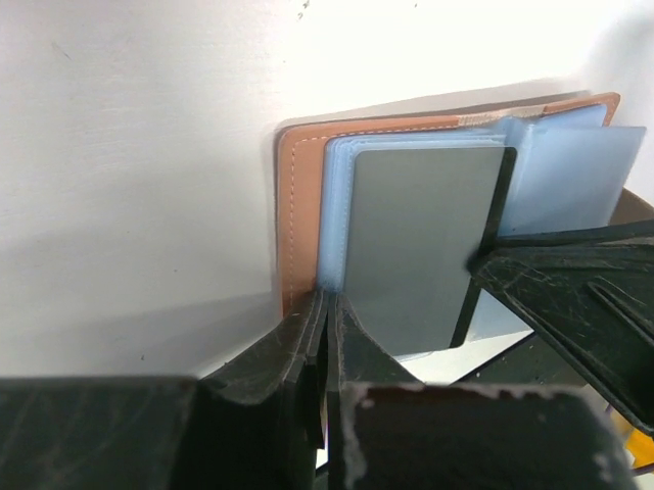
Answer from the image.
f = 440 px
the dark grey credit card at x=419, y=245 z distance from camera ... 5.8 inches.
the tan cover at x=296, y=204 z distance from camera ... 5.1 inches.
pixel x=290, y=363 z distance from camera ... 3.3 inches.
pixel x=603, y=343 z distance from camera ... 5.7 inches.
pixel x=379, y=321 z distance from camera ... 6.3 inches.
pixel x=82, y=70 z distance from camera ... 3.5 inches.
